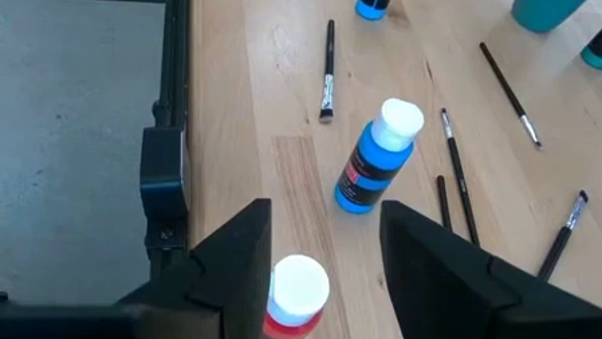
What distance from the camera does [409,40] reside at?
46.2cm

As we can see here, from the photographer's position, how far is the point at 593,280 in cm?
34.3

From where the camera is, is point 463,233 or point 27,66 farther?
point 27,66

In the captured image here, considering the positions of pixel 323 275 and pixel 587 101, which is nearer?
pixel 323 275

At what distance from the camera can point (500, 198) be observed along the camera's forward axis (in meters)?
0.369

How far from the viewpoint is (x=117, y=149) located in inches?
48.25

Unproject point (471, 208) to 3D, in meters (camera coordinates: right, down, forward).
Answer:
(0.136, 0.031, 0.354)

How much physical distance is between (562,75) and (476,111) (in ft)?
0.464

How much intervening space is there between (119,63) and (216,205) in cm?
126.3

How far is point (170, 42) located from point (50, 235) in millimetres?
882

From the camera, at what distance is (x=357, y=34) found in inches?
17.76

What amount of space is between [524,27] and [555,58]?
5.4cm

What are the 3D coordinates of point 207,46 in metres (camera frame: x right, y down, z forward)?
(-0.088, -0.116, 0.402)

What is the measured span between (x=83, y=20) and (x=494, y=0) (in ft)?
4.593

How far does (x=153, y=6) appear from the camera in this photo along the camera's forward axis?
1.574m

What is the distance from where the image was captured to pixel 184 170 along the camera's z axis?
26.8cm

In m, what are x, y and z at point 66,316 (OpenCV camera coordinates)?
(-0.019, 0.012, 0.035)

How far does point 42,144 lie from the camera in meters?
1.191

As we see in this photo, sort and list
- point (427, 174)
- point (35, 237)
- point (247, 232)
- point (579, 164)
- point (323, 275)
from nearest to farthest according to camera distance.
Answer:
1. point (247, 232)
2. point (323, 275)
3. point (427, 174)
4. point (579, 164)
5. point (35, 237)

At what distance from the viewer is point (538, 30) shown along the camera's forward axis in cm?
51.5

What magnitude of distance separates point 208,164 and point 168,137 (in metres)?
0.065

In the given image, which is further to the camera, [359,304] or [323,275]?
[359,304]

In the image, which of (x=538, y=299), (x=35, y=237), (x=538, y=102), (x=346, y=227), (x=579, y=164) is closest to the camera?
(x=538, y=299)
